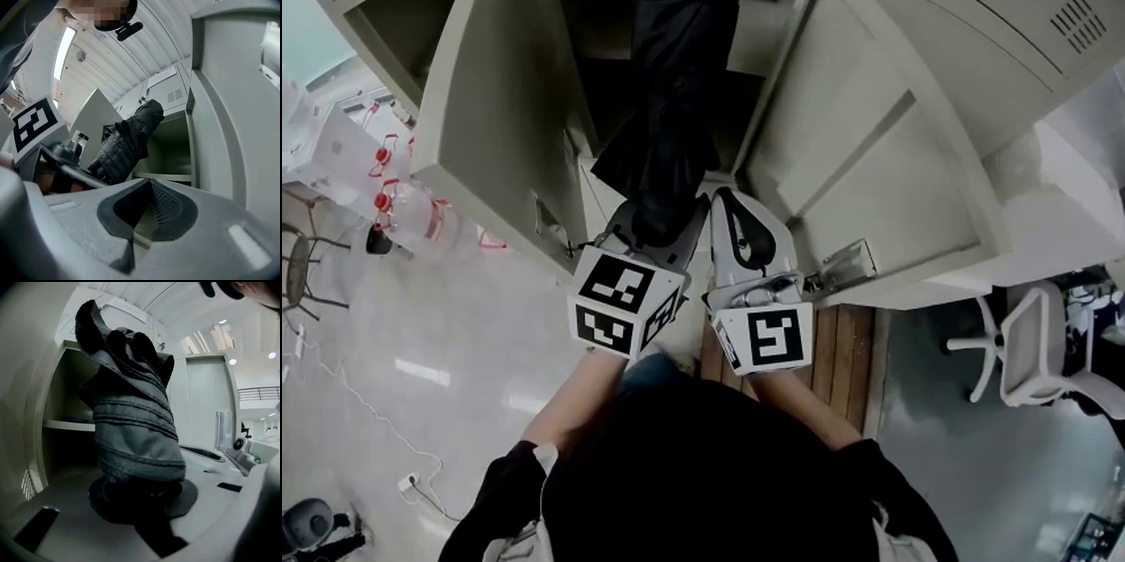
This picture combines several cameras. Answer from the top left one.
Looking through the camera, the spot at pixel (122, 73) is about 143.6 cm away.
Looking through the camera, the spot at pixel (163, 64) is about 113.8 cm away.
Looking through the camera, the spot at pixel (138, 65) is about 124.4 cm away.
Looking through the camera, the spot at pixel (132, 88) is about 174.8 cm away.
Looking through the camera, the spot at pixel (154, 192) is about 9.2 cm away.
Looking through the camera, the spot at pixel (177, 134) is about 43.8 cm away.
